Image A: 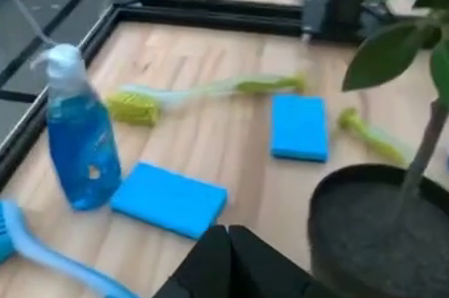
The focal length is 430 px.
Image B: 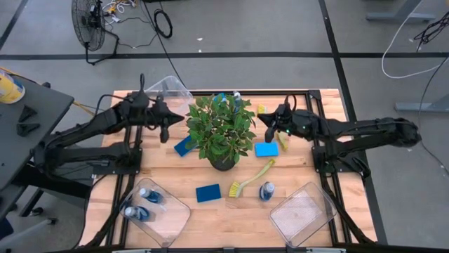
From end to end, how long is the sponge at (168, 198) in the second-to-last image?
about 106 millimeters
